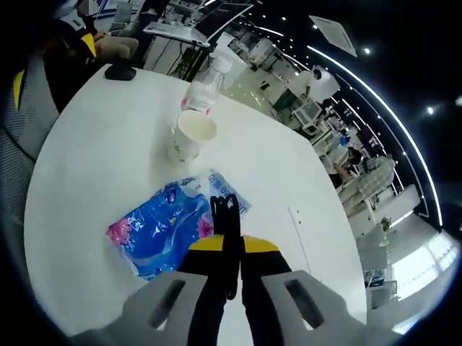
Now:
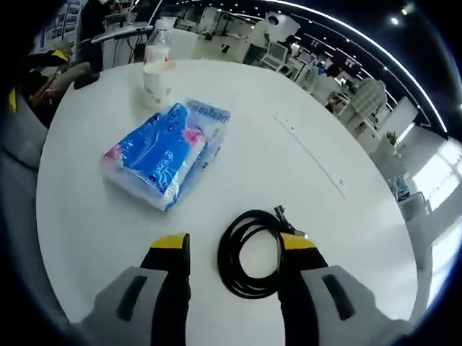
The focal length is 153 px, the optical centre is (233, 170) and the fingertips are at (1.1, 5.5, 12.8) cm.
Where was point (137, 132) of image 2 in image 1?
[150, 206]
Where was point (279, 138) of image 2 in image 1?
[284, 234]
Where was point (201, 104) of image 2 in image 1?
[224, 181]
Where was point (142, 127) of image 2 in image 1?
[157, 199]
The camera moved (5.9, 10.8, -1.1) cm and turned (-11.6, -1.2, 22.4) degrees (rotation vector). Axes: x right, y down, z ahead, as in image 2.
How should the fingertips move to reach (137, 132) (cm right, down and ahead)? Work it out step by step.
In image 1: (150, 206)
Lens distortion: too large to triangulate
Estimated depth ~ 18.2 cm
Right of the camera ~ -13.7 cm
Down from the camera ~ -5.5 cm
From the fingertips = (right, down, depth) - fingertips = (-13.7, -5.5, 18.2) - (1.1, 5.5, 12.8) = (-14.8, -11.0, 5.4) cm
Between the fingers? no
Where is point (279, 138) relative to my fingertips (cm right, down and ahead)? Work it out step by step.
In image 1: (284, 234)
Lens distortion: too large to triangulate
Estimated depth ~ 33.5 cm
Right of the camera ~ 10.6 cm
Down from the camera ~ -7.6 cm
From the fingertips = (right, down, depth) - fingertips = (10.6, -7.6, 33.5) - (1.1, 5.5, 12.8) = (9.5, -13.1, 20.7) cm
Between the fingers? no
